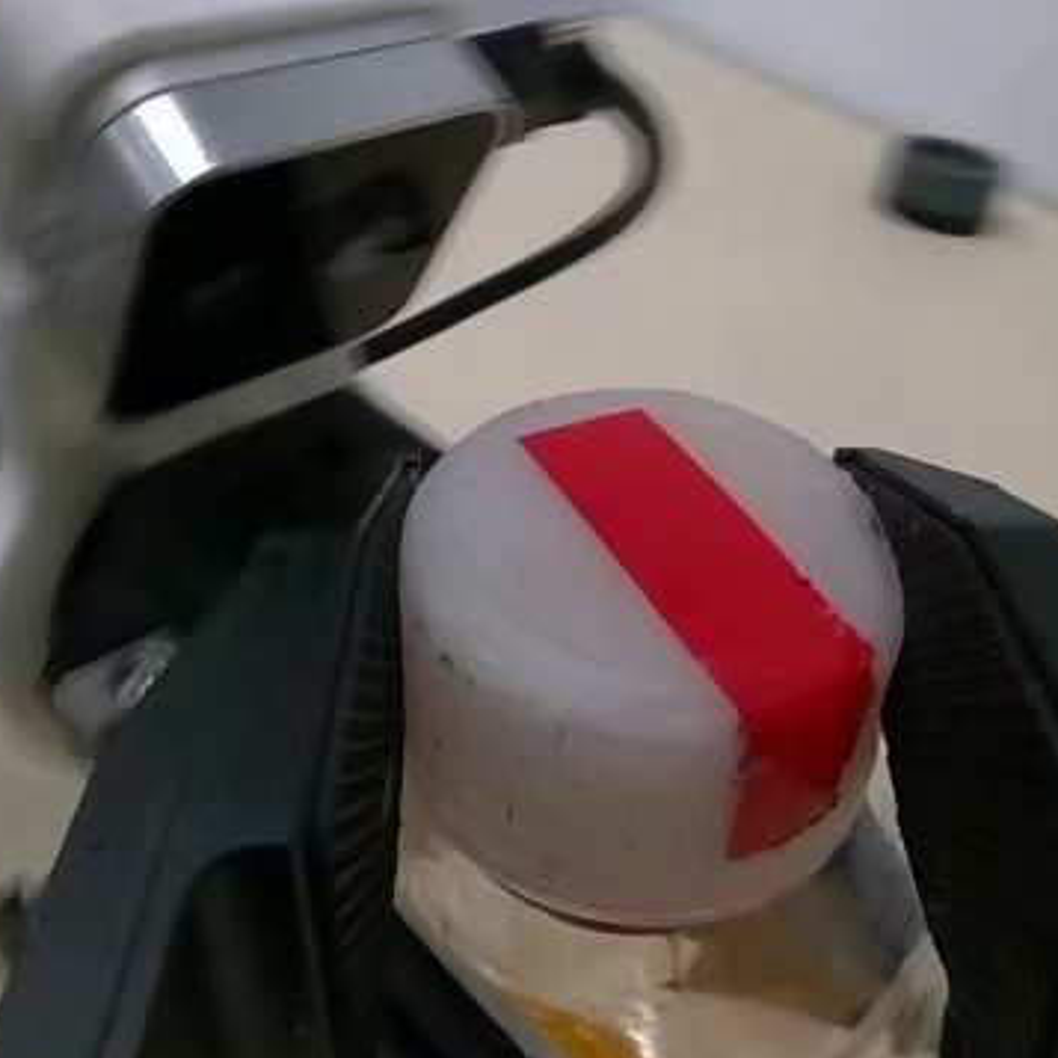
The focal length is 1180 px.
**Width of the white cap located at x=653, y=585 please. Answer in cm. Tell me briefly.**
3.3 cm

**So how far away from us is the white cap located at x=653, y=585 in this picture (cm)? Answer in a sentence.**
Its depth is about 8.0 cm.

